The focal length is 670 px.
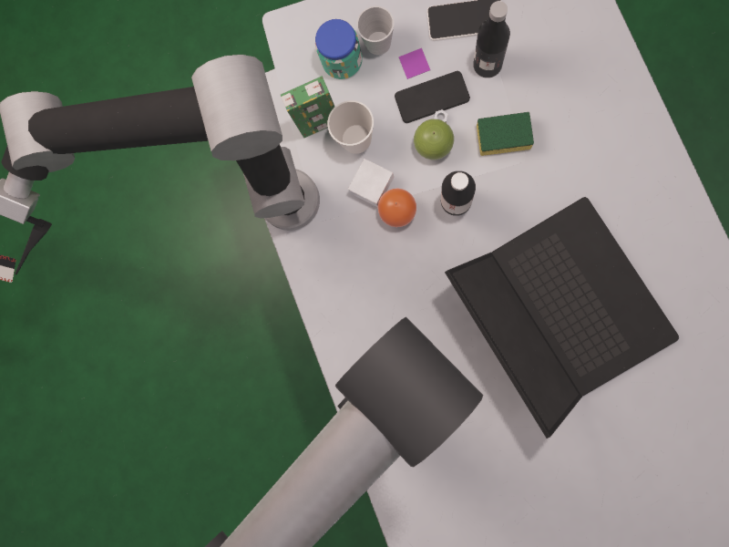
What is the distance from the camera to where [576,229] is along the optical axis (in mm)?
1327

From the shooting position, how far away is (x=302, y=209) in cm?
136.2

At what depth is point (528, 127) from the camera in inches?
52.35

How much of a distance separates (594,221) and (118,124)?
2.929 ft

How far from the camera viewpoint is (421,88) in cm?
139.1

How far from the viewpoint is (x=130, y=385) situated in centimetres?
208.0

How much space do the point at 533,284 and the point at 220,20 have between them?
1442 millimetres

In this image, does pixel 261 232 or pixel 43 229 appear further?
pixel 261 232

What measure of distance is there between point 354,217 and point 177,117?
54.9 cm

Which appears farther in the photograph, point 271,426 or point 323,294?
point 271,426

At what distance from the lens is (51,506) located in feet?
6.776

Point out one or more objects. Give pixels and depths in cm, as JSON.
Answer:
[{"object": "laptop", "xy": [562, 311], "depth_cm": 131.2}, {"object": "box", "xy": [309, 106], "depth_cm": 126.6}, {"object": "bottle", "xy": [492, 42], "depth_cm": 123.7}]

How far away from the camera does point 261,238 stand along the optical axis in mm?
2087

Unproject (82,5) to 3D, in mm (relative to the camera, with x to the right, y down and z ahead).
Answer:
(-939, -890, 2229)

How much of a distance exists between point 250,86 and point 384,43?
1.914 ft

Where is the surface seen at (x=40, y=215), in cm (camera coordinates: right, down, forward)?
(-104.8, -18.7, 216.8)

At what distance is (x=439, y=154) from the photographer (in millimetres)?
1327

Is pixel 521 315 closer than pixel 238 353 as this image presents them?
Yes
